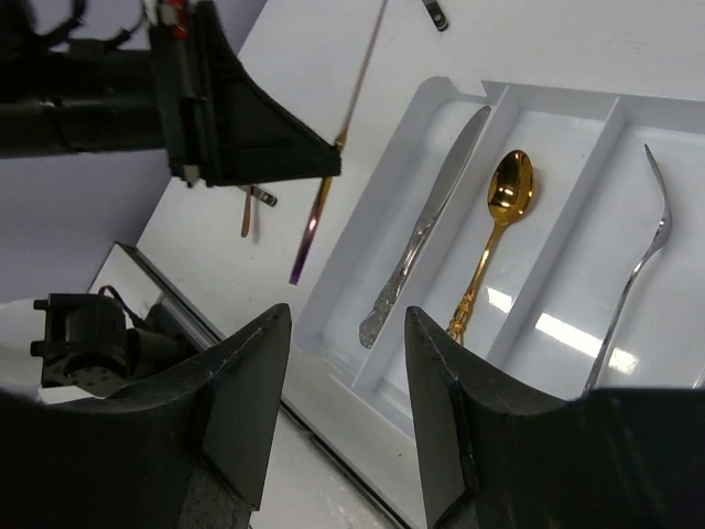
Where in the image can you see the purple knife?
(343, 143)

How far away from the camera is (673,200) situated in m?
0.269

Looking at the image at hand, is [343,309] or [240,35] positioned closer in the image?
[343,309]

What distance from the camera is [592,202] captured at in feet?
0.971

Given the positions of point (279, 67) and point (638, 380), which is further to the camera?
point (279, 67)

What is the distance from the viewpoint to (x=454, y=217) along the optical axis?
0.352m

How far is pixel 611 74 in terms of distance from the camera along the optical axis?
1.044 feet

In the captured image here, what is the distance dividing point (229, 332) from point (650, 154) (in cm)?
41.8

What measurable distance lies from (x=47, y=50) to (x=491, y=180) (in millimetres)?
286

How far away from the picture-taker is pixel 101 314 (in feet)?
1.343

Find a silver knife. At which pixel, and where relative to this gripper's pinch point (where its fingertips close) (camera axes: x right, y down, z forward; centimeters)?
(432, 218), offset (6.5, -5.5, 21.7)

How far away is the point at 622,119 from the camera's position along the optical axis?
0.291m

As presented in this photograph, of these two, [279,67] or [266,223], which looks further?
[279,67]

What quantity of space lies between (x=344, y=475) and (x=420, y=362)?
278 millimetres

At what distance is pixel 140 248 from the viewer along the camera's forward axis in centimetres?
66.1

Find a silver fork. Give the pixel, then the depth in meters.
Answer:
(662, 233), 0.259 meters

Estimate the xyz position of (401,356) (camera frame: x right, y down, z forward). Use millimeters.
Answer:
(31, 75, 344)

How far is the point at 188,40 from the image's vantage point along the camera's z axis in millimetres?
223

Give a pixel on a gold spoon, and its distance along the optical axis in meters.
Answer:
(502, 220), 0.322 meters

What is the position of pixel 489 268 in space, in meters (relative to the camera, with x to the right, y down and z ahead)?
(0.095, 0.005, 0.324)

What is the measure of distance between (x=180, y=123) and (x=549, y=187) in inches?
9.90
